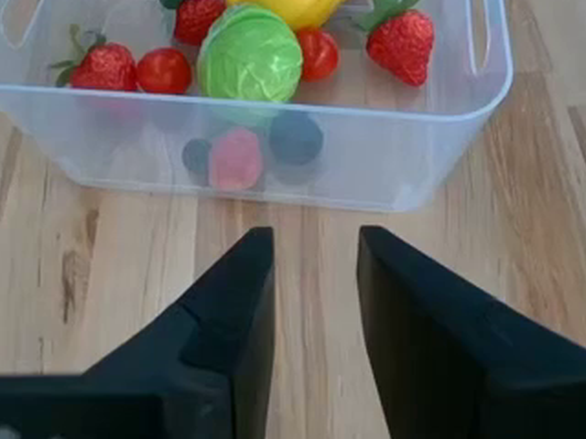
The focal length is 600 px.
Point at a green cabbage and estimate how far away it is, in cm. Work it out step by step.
Position in the image: (251, 53)
Edge pixels: (201, 47), (301, 55)
Size in pixels = √((301 − 201)² + (55 − 47)²) = 100 px
True size ≈ 4.4 cm
Depth = focal length × true size ÷ size in pixels = 600 × 4.4 ÷ 100 = 26.4 cm
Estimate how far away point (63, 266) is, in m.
0.253
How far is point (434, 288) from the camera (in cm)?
7.9
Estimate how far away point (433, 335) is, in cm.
7.0
